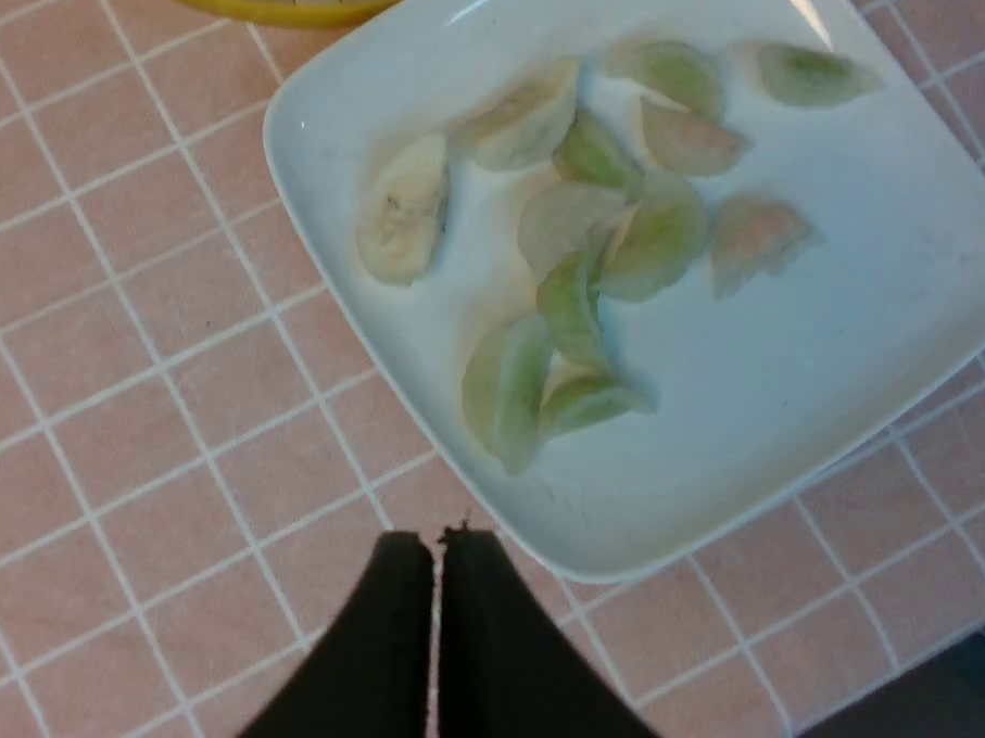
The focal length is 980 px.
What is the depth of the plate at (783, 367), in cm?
39.1
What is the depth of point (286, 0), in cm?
38.2
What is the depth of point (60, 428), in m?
0.37
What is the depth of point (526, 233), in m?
0.37
